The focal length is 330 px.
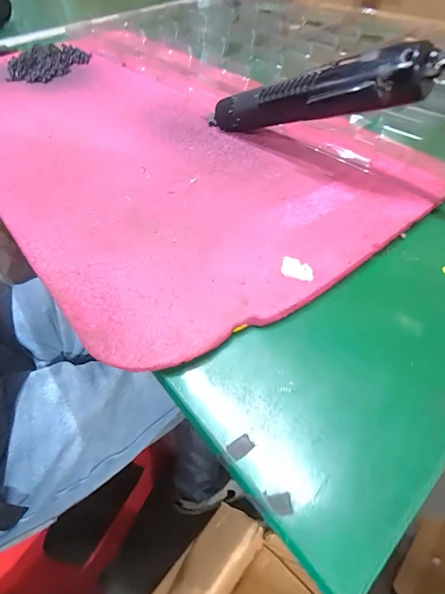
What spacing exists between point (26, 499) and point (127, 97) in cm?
45.9

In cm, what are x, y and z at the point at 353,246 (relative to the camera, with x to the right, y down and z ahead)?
(9.2, -3.6, 22.8)

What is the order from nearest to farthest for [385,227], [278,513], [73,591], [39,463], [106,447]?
[278,513] < [385,227] < [39,463] < [106,447] < [73,591]

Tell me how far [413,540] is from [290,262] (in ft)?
2.74

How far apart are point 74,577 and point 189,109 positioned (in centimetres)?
76.0

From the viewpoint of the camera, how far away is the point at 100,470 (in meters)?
0.43

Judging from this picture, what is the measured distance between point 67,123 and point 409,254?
0.37 meters

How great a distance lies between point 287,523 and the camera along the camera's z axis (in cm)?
14.9

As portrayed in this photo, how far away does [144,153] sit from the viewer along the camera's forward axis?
31.8cm

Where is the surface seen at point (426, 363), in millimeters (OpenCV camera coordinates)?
(121, 38, 196)

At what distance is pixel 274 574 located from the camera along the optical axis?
532mm

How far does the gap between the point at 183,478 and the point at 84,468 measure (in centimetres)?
37.2

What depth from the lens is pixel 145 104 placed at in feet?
1.27

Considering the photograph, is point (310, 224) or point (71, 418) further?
point (71, 418)

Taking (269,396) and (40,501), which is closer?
(269,396)

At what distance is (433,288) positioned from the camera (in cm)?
22.2

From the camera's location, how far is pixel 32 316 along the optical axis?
0.41 meters

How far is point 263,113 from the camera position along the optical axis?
30.0 centimetres

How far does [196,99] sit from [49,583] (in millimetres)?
769

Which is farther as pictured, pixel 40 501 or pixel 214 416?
pixel 40 501

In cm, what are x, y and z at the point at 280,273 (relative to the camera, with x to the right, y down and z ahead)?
(3.9, -1.6, 22.1)

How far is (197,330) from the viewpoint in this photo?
19.7cm

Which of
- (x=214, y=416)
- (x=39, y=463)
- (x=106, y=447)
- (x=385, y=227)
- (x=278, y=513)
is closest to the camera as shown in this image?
(x=278, y=513)
